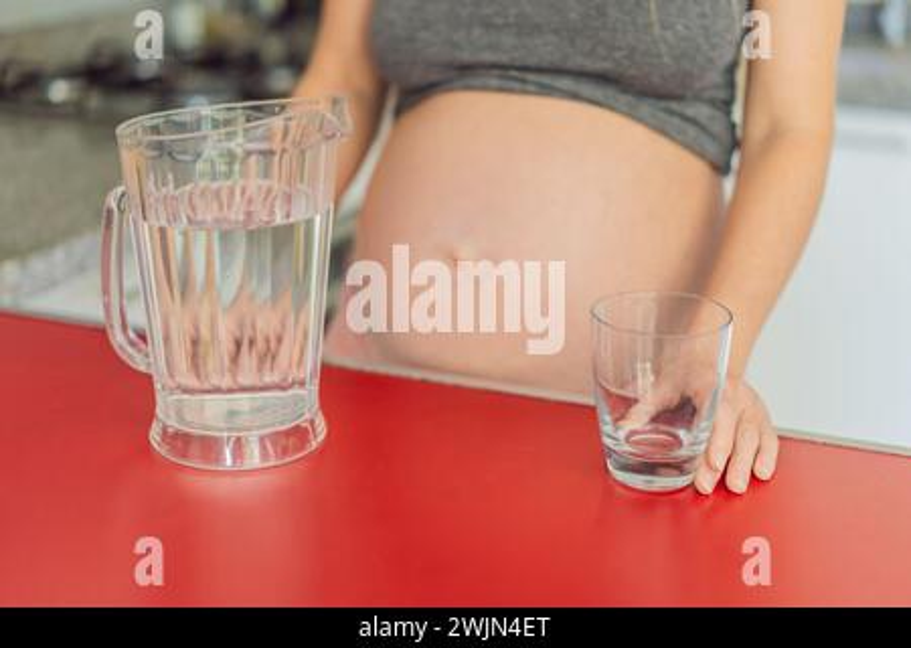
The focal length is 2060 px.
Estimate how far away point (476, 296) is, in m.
1.624
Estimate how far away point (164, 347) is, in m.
1.338
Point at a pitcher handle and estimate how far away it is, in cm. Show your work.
Location: (116, 284)
Edges: (110, 193), (130, 365)
Span in the image = sqrt((130 - 110)**2 + (365 - 193)**2) = 173 px
Real span ~ 11.4 cm
Distance = focal length * real span / span in the image = 2060 * 11.4 / 173 = 135.7 cm
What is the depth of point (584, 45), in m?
1.626
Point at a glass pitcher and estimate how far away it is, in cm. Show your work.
Location: (227, 272)
Edges: (227, 106), (227, 466)
Span in the image = 466 - 106 = 360 px
Real span ~ 23.2 cm
Distance = focal length * real span / span in the image = 2060 * 23.2 / 360 = 132.8 cm
